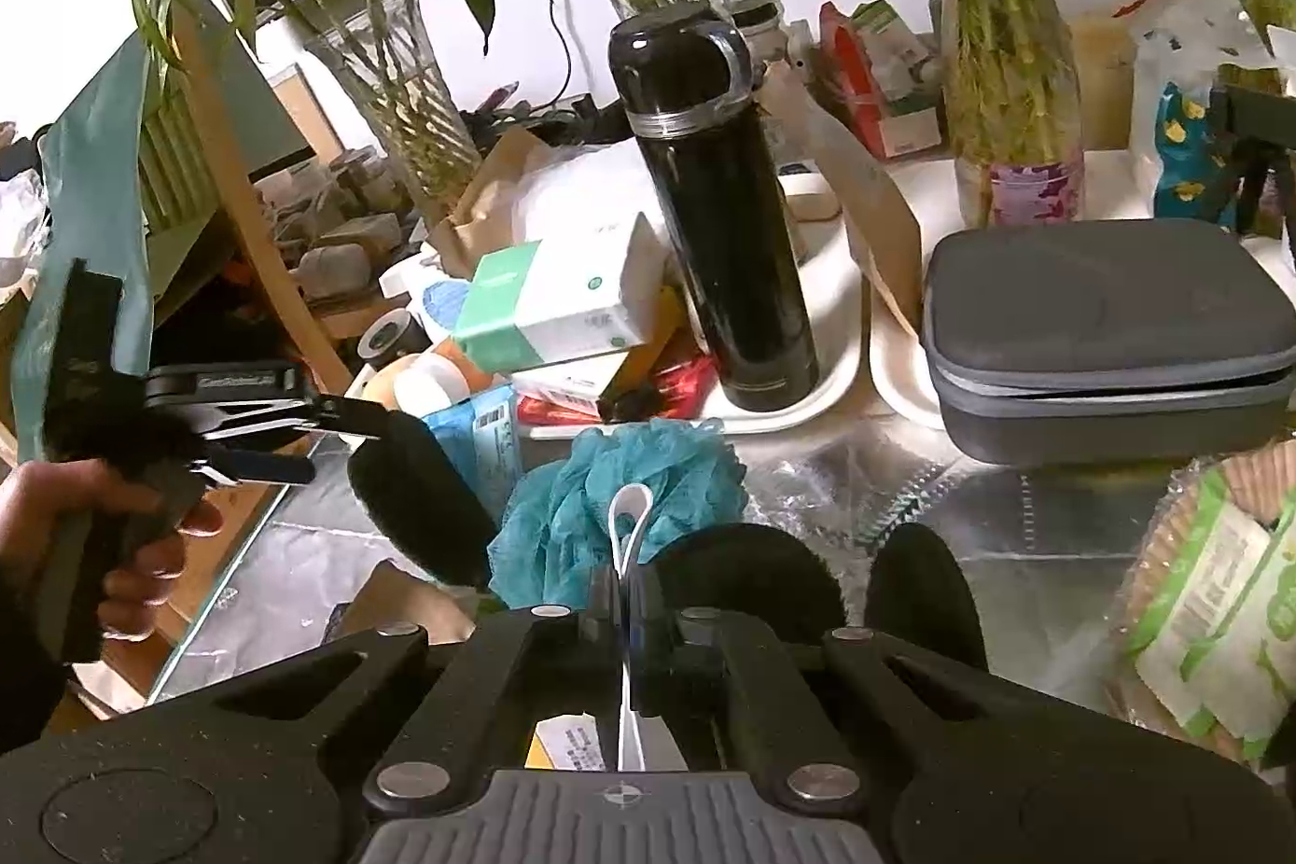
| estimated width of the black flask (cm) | 6 |
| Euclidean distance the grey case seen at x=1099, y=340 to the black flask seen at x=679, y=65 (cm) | 23 |
